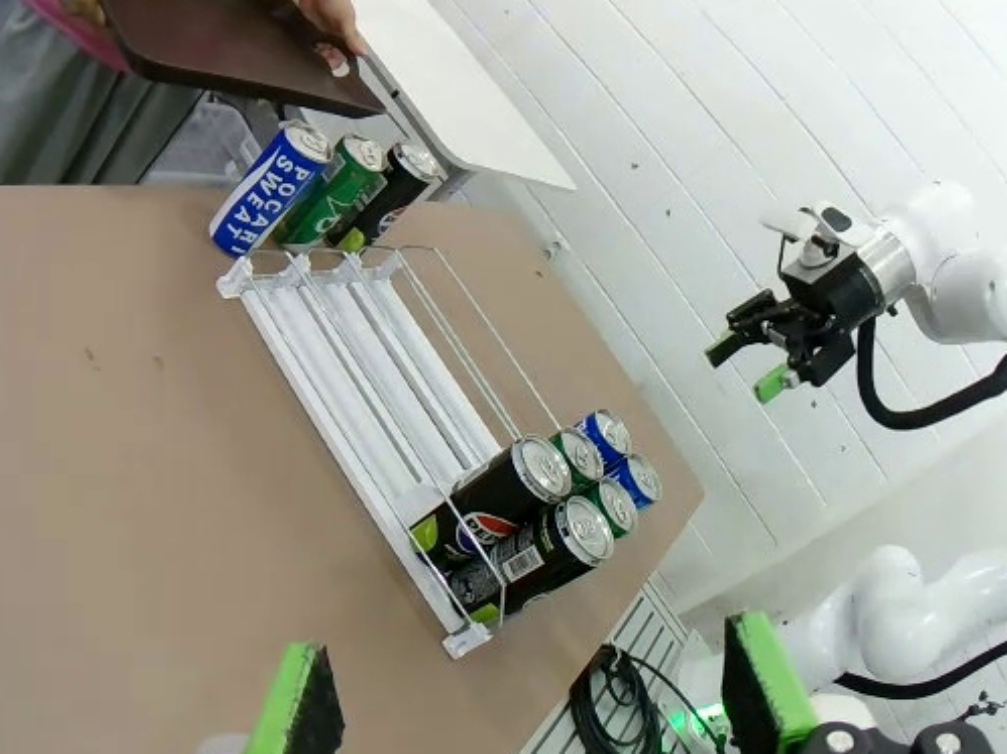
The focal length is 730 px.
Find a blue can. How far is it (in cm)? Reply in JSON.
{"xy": [604, 428], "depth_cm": 66.7}
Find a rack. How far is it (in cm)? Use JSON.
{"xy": [380, 369], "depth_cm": 68.8}
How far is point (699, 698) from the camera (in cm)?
101.0
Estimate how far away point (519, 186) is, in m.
2.26
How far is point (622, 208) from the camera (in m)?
2.14
